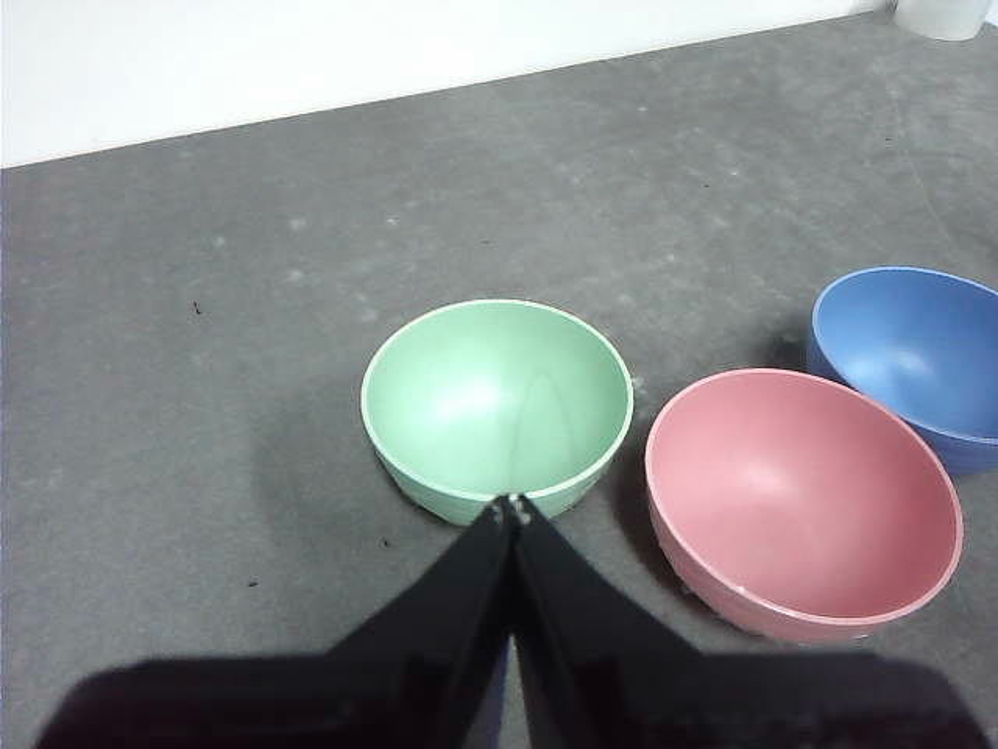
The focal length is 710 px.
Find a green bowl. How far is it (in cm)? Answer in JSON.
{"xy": [493, 397], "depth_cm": 46.6}
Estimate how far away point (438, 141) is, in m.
0.736
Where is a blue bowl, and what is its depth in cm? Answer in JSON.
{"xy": [906, 336], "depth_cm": 49.5}
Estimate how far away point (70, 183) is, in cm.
67.4
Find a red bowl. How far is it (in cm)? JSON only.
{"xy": [805, 514], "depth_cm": 41.6}
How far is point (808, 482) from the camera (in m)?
0.420
